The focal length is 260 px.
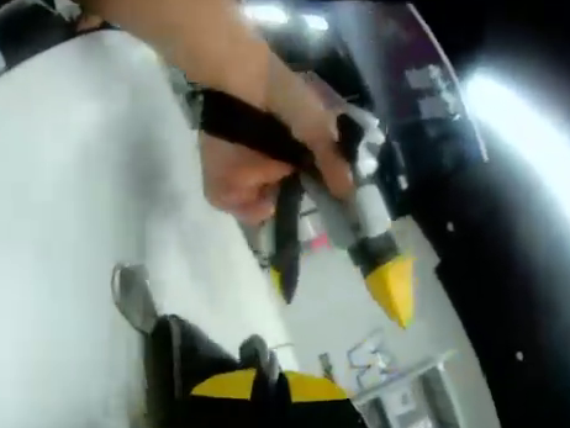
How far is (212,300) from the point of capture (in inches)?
9.60

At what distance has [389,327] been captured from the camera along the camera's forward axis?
2.481m

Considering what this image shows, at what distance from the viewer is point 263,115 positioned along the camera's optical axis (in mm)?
179

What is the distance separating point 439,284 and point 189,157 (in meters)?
3.163

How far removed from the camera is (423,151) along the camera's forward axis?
0.616 m

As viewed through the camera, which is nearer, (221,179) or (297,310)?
(221,179)

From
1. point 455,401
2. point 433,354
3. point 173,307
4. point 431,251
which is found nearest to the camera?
point 173,307

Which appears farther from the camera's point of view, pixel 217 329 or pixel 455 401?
pixel 455 401

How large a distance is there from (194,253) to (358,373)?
2.661m

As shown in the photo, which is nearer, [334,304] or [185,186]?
[185,186]

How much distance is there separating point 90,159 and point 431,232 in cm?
342.5

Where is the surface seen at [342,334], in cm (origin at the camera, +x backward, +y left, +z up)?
(-249.9, -62.4, -124.6)

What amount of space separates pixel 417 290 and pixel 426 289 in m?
0.121

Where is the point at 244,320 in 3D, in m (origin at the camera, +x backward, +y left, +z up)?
(-0.350, 0.056, -0.151)

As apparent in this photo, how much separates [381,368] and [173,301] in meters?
2.782

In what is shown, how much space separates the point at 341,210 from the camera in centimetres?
16.4

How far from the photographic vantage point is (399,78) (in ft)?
2.001

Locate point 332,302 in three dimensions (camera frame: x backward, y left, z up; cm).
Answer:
(-269.9, -52.8, -94.9)

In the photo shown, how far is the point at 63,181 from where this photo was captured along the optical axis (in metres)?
0.084

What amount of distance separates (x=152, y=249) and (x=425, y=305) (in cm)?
310.9

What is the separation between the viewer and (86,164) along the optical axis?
0.108 metres

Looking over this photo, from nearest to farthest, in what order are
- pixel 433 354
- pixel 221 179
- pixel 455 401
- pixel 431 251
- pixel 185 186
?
pixel 221 179
pixel 185 186
pixel 455 401
pixel 433 354
pixel 431 251

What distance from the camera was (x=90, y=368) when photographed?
0.061 m
